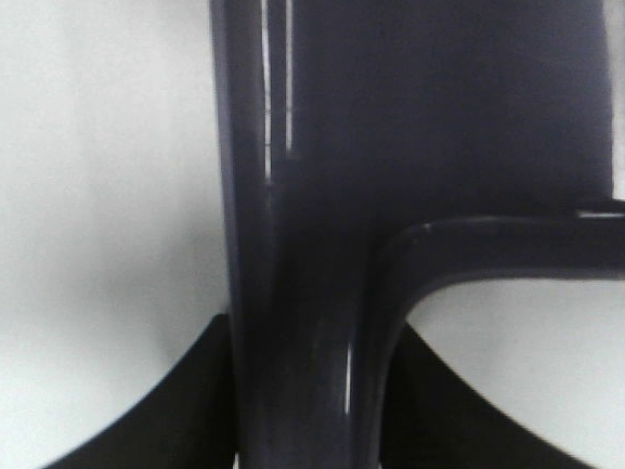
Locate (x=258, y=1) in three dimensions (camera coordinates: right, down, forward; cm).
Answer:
(-1.1, -4.5, 10.3)

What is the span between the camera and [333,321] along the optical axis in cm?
12.4

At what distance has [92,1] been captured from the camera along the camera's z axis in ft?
0.340

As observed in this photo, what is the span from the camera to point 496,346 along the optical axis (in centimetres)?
14.3

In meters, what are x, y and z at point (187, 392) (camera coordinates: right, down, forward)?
(-0.020, 0.025, 0.086)

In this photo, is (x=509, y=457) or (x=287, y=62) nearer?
(x=509, y=457)

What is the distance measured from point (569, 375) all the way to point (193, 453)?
111mm

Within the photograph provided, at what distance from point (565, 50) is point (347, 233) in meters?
0.057

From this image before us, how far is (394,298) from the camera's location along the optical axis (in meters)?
0.124

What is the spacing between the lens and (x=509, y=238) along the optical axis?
120mm

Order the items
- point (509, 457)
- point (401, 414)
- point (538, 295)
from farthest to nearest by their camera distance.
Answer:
1. point (538, 295)
2. point (401, 414)
3. point (509, 457)

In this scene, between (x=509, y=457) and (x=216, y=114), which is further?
(x=216, y=114)

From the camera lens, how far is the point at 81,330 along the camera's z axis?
0.135 meters

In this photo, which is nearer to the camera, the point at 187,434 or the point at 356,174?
the point at 187,434

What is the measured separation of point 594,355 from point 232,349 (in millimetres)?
98

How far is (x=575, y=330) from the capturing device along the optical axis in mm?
141

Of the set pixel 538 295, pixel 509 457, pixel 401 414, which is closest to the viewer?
pixel 509 457

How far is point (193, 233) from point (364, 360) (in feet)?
0.163

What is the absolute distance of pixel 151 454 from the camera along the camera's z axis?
6.9 centimetres

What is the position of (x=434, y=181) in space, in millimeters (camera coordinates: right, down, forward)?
(26, -11, 115)

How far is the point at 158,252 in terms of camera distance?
0.126 meters

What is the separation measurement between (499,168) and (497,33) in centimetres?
2.7
